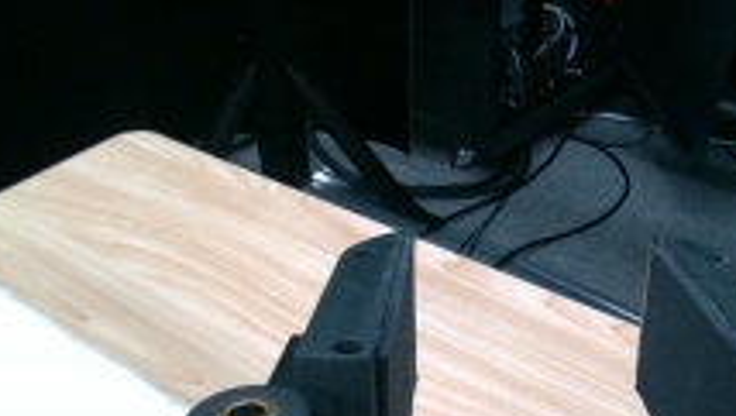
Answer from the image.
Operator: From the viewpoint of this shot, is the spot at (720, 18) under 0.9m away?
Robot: No
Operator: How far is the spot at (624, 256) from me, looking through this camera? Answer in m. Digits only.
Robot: 1.47
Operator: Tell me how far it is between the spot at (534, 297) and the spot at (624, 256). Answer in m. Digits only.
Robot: 1.09
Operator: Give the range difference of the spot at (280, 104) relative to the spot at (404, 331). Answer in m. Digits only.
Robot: 1.45
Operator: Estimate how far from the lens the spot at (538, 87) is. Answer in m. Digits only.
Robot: 1.78
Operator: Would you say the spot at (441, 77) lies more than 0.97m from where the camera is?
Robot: Yes
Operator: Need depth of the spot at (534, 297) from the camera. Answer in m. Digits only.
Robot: 0.46
